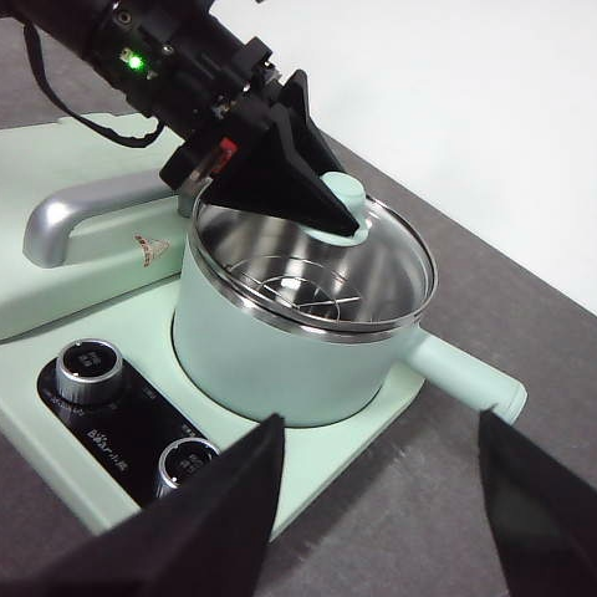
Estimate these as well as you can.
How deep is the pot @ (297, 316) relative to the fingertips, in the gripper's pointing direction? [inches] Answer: 6.5 in in the pointing direction.
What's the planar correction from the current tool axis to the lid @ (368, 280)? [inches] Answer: The gripper should go 0.3 in left and 2.4 in down.
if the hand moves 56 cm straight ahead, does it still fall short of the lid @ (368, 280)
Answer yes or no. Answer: no
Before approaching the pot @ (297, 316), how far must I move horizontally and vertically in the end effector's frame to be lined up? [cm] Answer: It's 4.4 cm left and 4.4 cm down.
